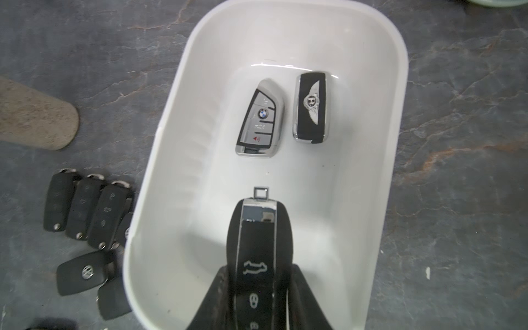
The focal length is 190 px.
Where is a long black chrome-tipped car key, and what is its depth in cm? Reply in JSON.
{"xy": [114, 203], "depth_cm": 20.0}
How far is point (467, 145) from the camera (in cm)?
16.4
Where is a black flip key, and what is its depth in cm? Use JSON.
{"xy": [61, 189], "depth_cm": 21.4}
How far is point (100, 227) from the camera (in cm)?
19.7
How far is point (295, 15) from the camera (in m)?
0.165
